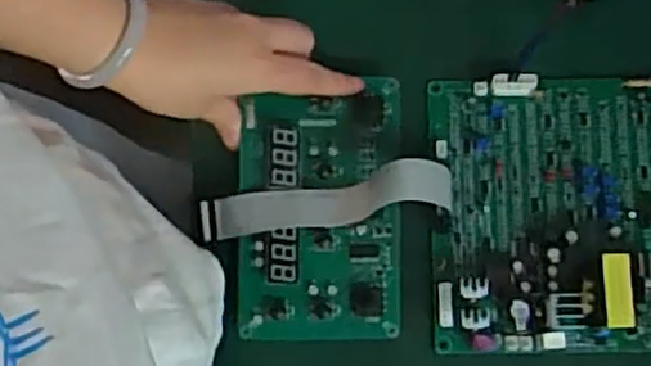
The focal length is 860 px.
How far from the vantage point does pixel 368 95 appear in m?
0.549

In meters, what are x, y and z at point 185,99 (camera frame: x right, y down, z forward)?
(-0.080, -0.048, 0.494)

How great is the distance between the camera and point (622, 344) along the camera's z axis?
527 millimetres

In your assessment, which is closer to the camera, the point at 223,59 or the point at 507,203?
the point at 223,59

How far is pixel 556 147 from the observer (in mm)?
554

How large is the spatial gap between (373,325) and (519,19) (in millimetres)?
221

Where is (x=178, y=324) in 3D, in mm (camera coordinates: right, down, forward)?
(-74, 71, 434)

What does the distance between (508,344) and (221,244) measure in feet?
0.627

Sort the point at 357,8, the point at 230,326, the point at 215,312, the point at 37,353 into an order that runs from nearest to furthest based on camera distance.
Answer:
1. the point at 37,353
2. the point at 215,312
3. the point at 230,326
4. the point at 357,8

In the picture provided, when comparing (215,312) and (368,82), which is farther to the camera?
(368,82)

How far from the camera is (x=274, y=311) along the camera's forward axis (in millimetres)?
537

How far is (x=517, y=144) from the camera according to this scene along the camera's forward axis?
0.556 meters

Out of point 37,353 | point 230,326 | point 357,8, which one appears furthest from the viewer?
point 357,8

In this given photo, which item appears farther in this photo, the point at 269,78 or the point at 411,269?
the point at 411,269

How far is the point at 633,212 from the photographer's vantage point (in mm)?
537

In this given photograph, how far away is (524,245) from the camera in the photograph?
54.2 centimetres

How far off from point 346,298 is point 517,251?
114 millimetres

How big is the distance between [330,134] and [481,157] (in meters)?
0.101

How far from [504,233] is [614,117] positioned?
0.106m

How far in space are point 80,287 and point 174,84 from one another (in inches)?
8.00

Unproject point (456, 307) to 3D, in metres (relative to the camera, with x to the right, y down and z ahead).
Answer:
(0.082, 0.079, 0.535)

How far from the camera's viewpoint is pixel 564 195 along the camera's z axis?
547mm

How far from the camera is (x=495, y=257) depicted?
21.37 inches
